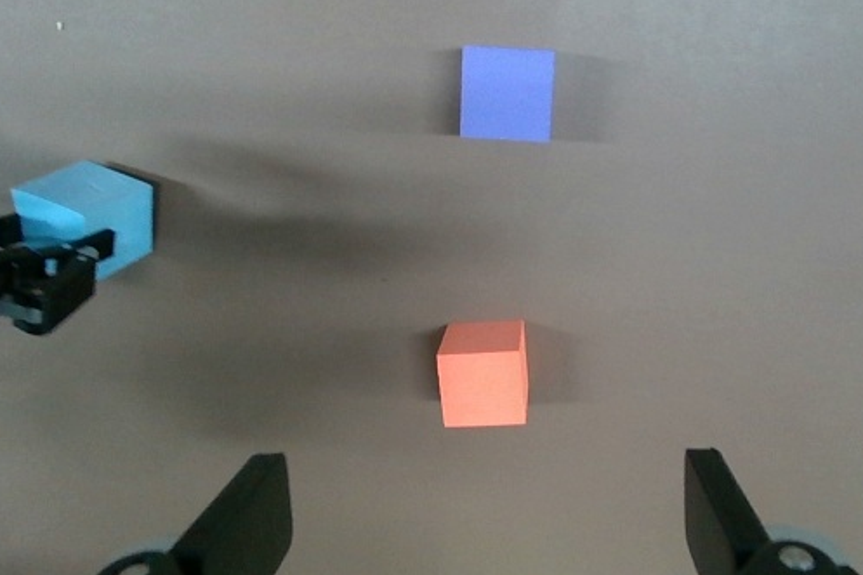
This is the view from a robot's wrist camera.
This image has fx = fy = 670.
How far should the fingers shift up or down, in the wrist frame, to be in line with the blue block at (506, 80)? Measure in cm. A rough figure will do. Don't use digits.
Twelve centimetres up.
